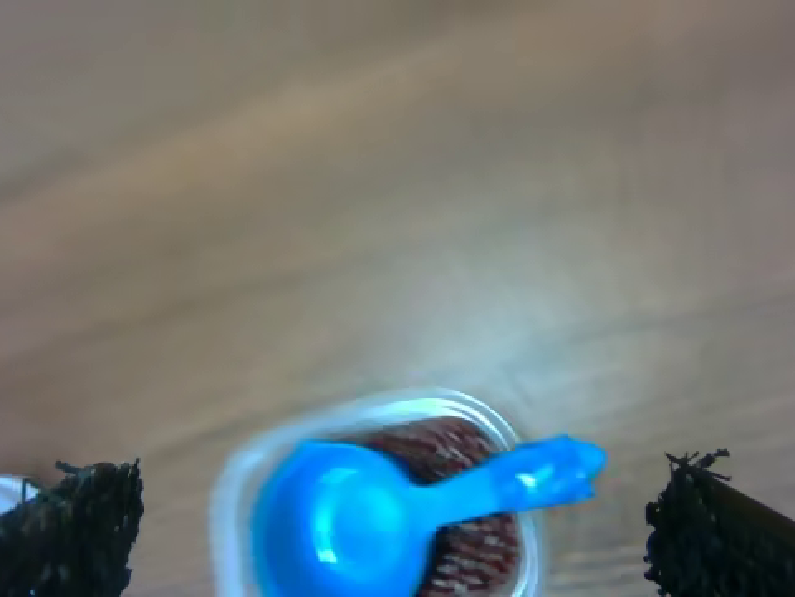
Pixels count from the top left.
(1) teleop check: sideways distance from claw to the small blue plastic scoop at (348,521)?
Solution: It comes to 3 cm left.
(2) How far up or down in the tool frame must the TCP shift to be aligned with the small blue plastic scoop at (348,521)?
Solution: It's 14 cm down.
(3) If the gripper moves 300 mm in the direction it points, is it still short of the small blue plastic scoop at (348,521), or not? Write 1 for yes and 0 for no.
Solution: 0
